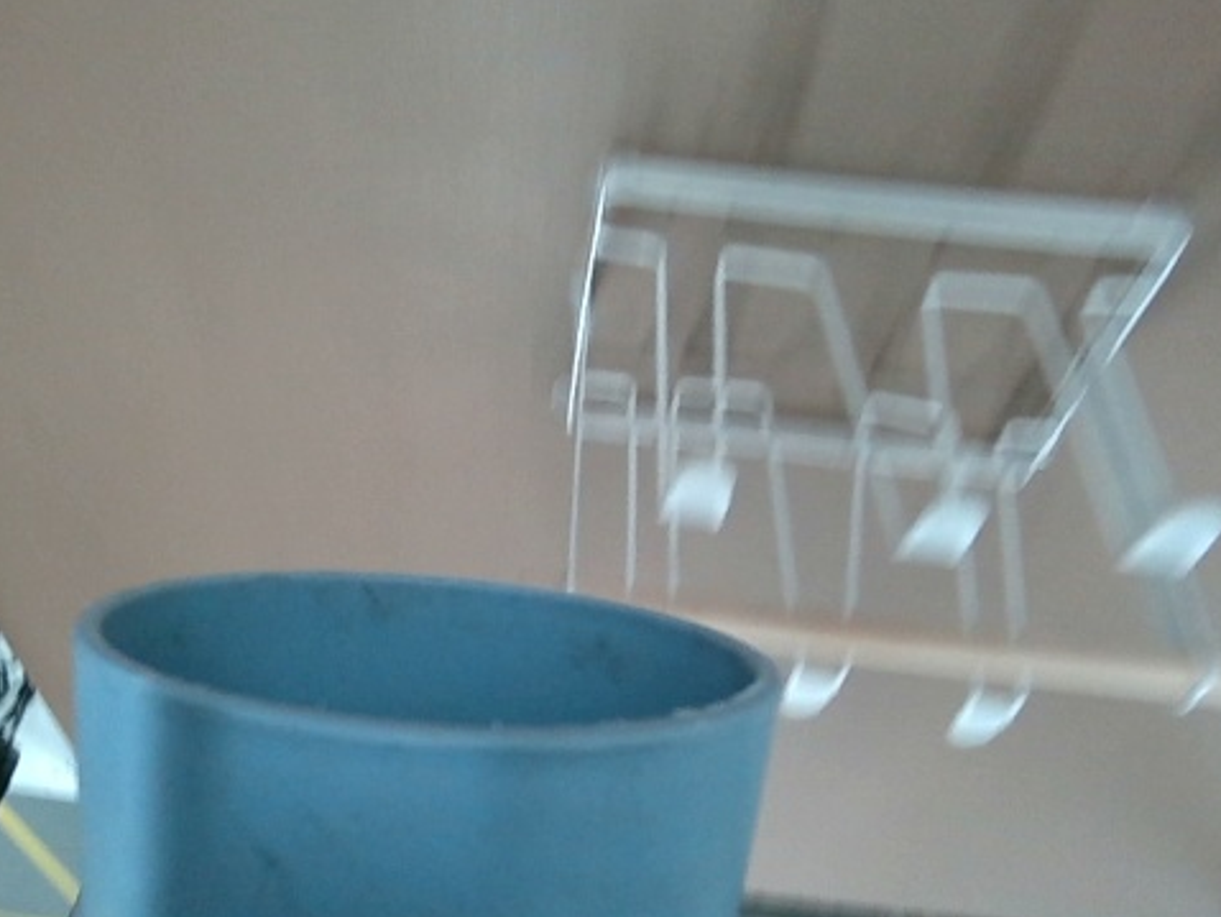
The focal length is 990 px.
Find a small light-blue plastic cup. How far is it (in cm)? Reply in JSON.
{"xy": [417, 828], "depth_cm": 7.8}
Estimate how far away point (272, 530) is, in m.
0.607
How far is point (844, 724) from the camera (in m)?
0.707
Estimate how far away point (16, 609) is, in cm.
71.6
